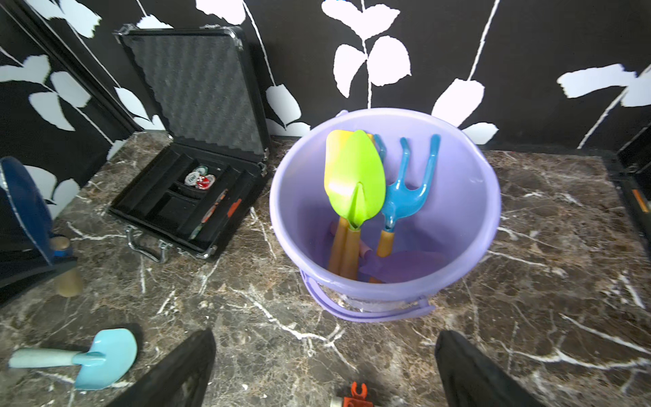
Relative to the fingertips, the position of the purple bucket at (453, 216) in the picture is higher.
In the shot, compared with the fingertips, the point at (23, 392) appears lower.
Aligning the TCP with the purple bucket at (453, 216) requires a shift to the right.
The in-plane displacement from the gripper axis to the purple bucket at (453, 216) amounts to 0.146 m right and 0.035 m down.
